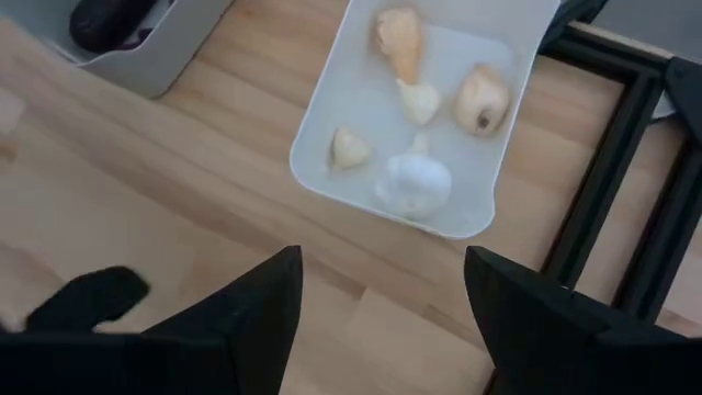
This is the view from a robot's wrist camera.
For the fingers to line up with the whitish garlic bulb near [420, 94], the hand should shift 4.3 centimeters right.
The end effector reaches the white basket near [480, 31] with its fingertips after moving 9.9 centimeters right, 8.5 centimeters up and 24.5 centimeters forward.
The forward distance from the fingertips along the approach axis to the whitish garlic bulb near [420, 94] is 20.8 centimeters.
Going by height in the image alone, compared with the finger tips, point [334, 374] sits lower.
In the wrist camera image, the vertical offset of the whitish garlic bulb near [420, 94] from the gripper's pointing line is 3.4 centimeters up.
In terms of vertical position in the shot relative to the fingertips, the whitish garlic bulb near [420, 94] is further up.
